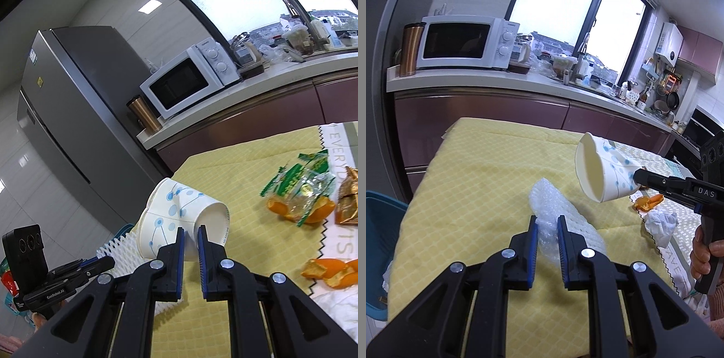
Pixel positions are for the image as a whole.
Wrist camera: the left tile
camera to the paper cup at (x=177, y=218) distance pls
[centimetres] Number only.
14.1
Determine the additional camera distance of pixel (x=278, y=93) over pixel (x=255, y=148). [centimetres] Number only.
13.3
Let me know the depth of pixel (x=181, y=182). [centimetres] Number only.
39.6
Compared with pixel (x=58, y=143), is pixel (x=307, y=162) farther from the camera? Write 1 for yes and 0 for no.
0
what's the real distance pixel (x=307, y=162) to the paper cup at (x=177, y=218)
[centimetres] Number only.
17.6
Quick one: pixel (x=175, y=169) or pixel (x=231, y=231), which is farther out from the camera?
pixel (x=175, y=169)
